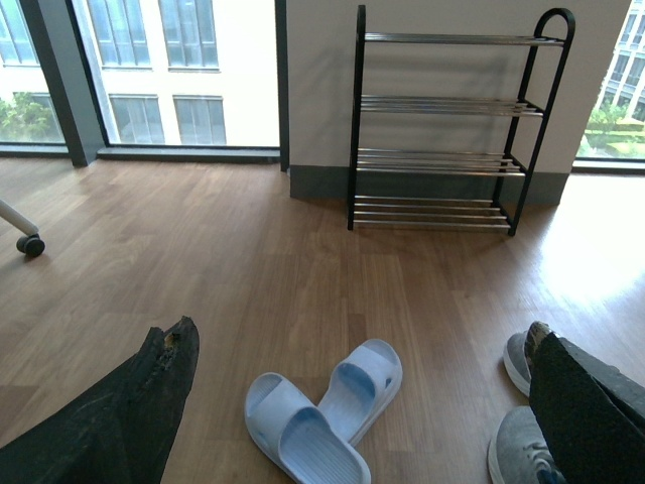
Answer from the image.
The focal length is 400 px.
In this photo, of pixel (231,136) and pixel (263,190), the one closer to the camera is pixel (263,190).
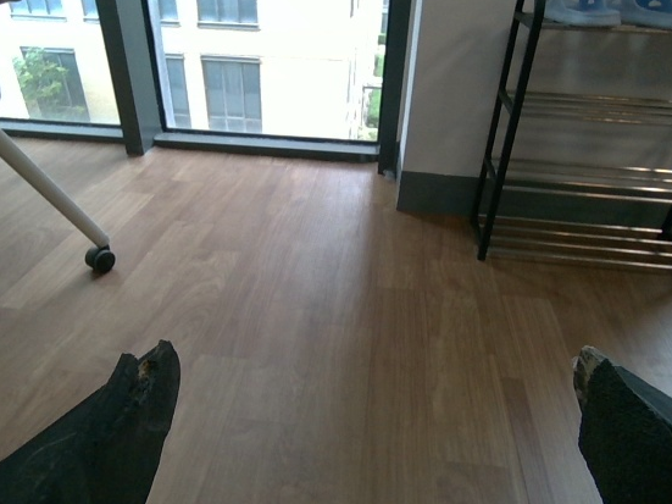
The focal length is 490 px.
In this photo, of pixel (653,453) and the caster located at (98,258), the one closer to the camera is pixel (653,453).
